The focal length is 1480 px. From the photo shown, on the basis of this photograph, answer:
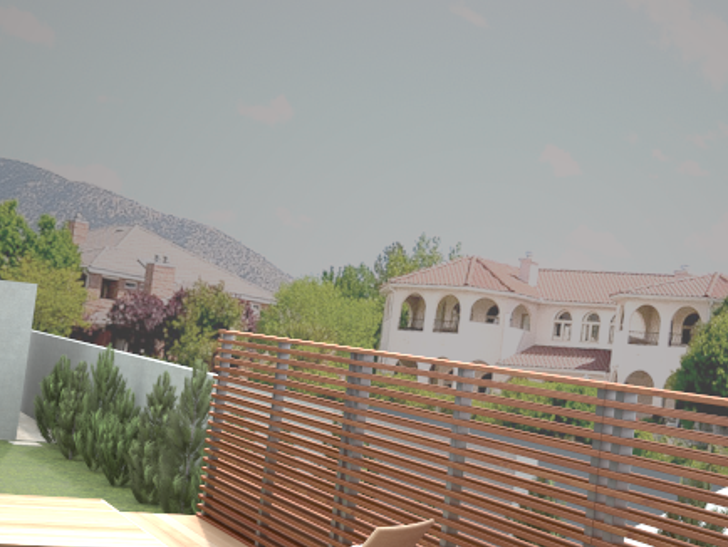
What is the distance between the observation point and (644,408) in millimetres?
7082

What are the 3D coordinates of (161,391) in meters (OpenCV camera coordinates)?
(-2.60, 1.52, 19.69)

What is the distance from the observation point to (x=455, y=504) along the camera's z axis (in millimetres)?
9126

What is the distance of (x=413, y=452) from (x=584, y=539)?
229 cm

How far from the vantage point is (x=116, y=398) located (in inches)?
910

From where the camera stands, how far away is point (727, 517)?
6.50 metres

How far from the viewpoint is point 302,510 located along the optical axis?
1162 cm

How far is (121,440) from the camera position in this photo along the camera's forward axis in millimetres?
21223

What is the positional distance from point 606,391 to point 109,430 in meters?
14.6

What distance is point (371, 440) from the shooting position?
33.9ft

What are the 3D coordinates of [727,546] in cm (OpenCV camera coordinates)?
(156, 117, 635)

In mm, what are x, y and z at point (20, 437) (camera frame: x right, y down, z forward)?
(-6171, 2929, 27733)

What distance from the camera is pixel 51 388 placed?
1033 inches

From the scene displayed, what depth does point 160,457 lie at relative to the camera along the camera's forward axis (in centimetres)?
1807
